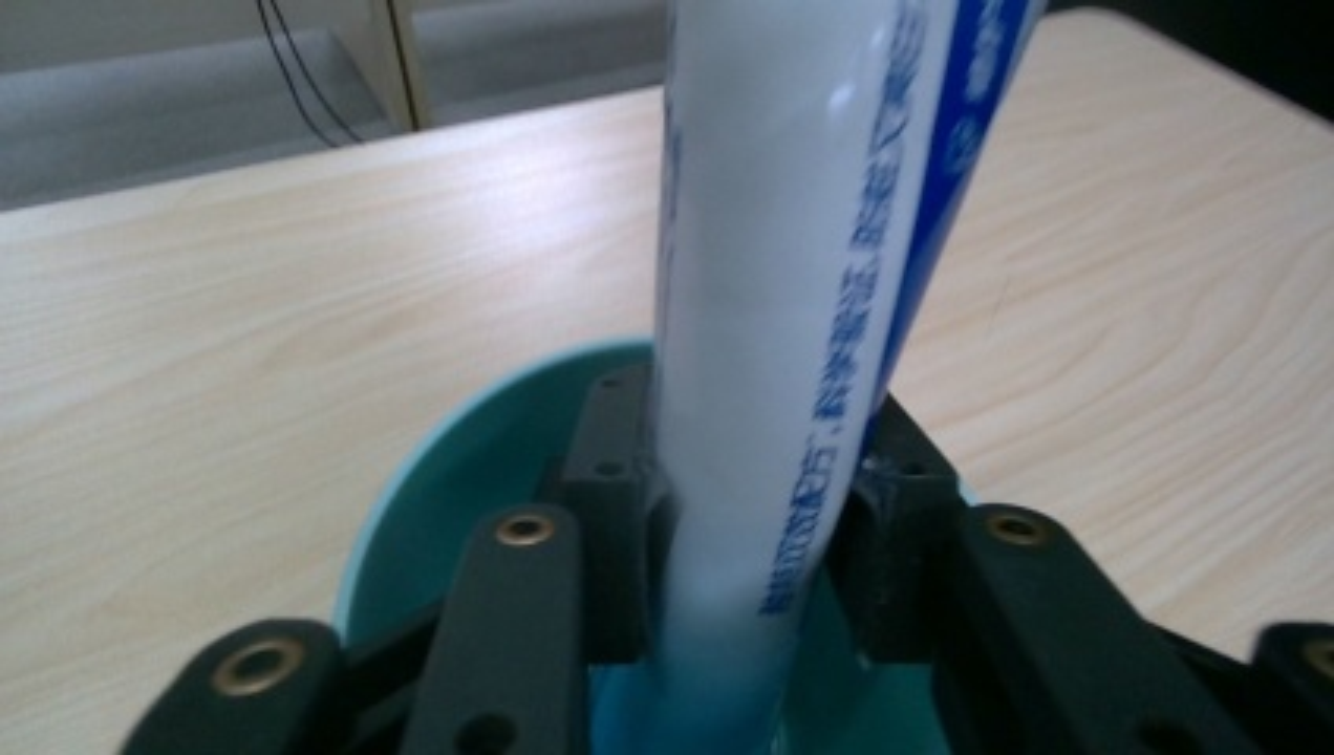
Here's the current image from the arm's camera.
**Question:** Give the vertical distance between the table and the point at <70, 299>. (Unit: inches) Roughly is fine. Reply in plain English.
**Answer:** Its height is 0in.

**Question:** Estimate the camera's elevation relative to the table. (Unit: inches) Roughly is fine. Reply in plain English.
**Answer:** The camera is at 7in.

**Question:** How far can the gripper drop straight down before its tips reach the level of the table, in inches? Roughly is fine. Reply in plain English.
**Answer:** I'd estimate 4in.

